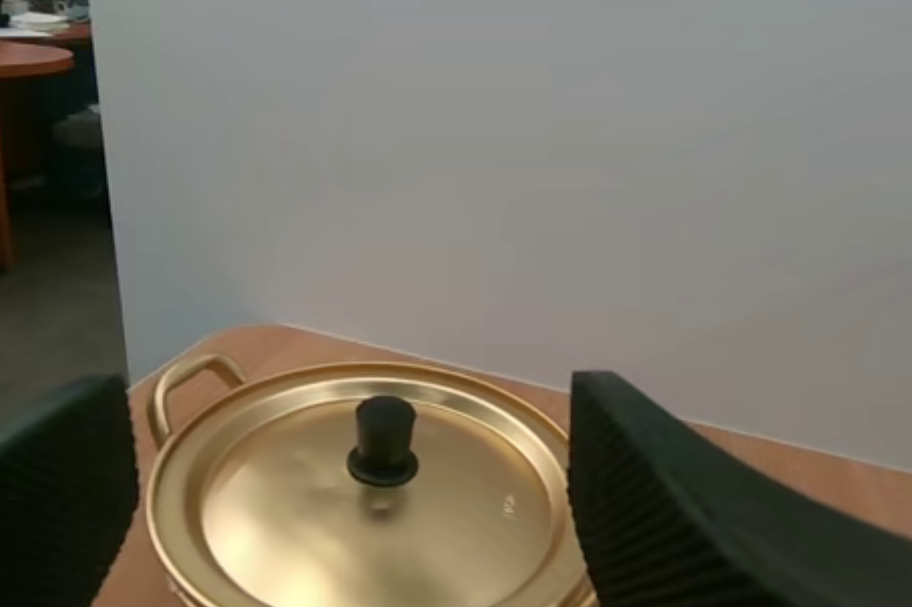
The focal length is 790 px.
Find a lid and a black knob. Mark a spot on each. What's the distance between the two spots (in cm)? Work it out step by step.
Lid: pixel (336, 541), depth ≈ 26.0 cm
Black knob: pixel (382, 461), depth ≈ 28.5 cm
Gap in the image plane ≈ 2.3 cm
Depth gap = 28.5 - 26.0 = 2.5 cm
Distance = √(gap in the image plane² + depth gap²) = √(2.3² + 2.5²) = 3.4 cm
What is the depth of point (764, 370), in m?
0.462
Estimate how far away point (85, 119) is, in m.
2.703
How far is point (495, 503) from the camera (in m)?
0.285
